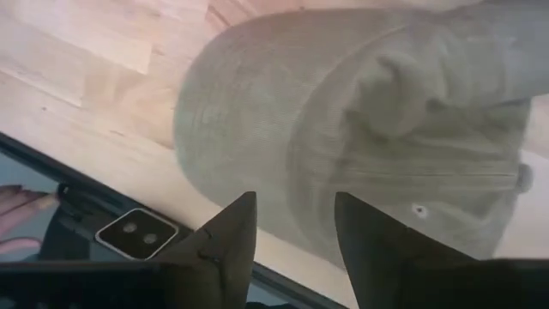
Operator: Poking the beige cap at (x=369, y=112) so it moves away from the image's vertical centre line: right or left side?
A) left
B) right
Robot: A) left
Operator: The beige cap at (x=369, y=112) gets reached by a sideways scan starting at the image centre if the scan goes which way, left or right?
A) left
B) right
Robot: B) right
